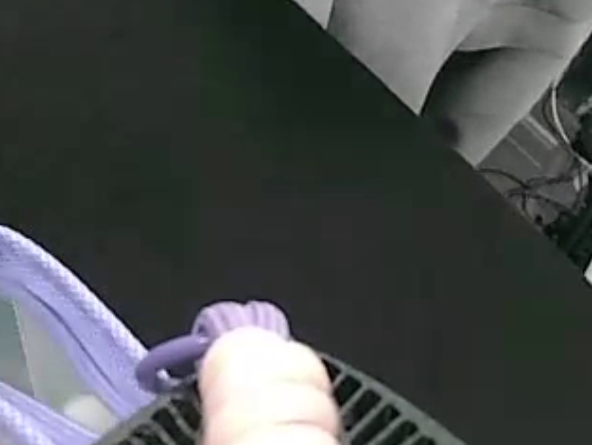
dist pixel (144, 42) to pixel (418, 21) (centimetres)	19.8
est. distance pixel (277, 427) to pixel (78, 27) (centimetres)	40.6
farther from camera (pixel (277, 427) vs pixel (418, 21))	pixel (418, 21)
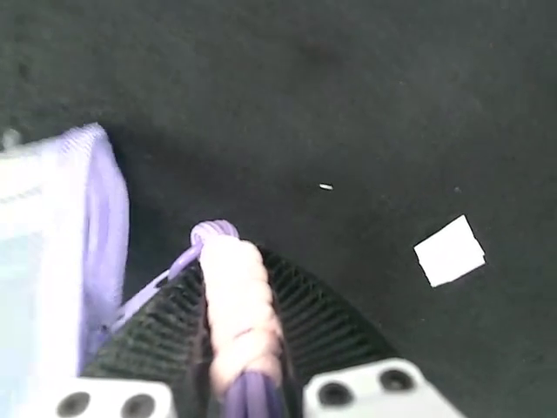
dist pixel (378, 192) to the small white paper scrap seen at (448, 251) (centimetres)	3.9
est. distance pixel (489, 58) to pixel (389, 14) (centimetres)	3.8
farther from camera (the small white paper scrap seen at (448, 251) vs pixel (412, 49))	small white paper scrap seen at (448, 251)
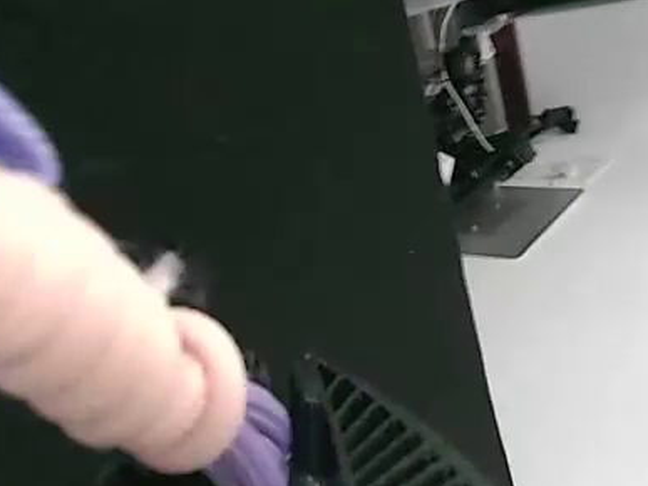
dist pixel (583, 322) to pixel (17, 37) (centimetres)	91.2
est. distance pixel (126, 17) to pixel (131, 126) (centimetres)	4.9
